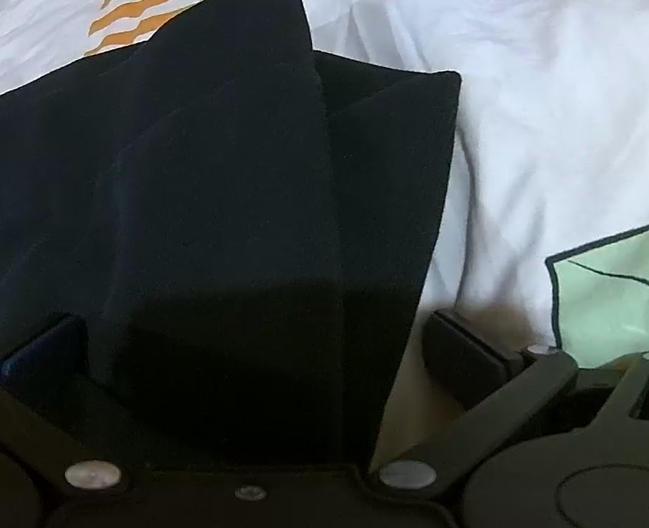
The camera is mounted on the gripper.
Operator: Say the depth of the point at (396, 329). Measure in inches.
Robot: 4.9
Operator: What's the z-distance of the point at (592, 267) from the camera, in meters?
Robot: 0.114
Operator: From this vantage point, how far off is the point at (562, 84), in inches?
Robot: 5.2
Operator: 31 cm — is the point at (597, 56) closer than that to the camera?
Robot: yes
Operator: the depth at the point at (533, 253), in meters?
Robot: 0.120
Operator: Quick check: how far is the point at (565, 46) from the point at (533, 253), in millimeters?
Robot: 65
